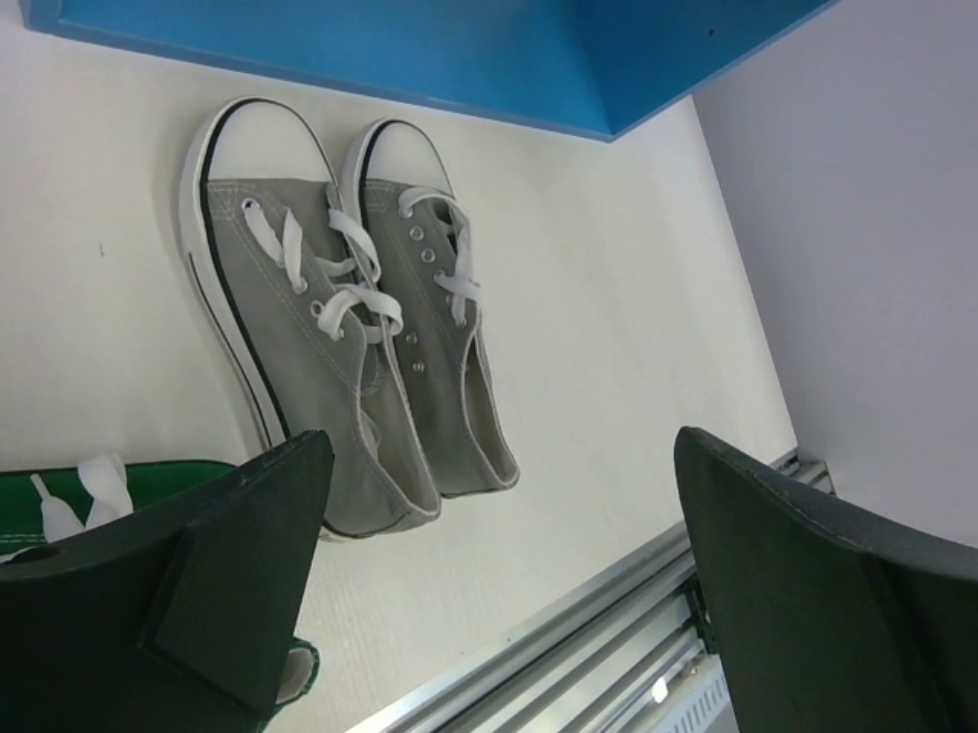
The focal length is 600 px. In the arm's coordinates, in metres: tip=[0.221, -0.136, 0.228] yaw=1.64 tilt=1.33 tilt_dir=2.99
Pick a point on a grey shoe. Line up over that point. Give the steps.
Grey shoe: at (307, 329)
Spot straight below the gripper: (228, 521)
Offset right in the picture ≈ 0.008 m
Offset up in the picture ≈ 0.091 m
Picture right, in the arm's axes = (cos(yaw), sin(yaw)) = (cos(1.64), sin(1.64)) = (-0.069, 0.998)
Picture up, in the arm's axes = (-sin(yaw), cos(yaw)) = (-0.998, -0.069)
Move = offset right * picture right + offset up * picture up = 0.008 * (-0.069, 0.998) + 0.091 * (-0.998, -0.069) = (-0.091, 0.002) m
New position = tip + move = (0.221, -0.136) + (-0.091, 0.002) = (0.130, -0.134) m
Length of the move = sqrt((-0.091)^2 + 0.002^2) = 0.091 m
Lined up already (within 0.02 m)? 0.091 >= 0.02, so no
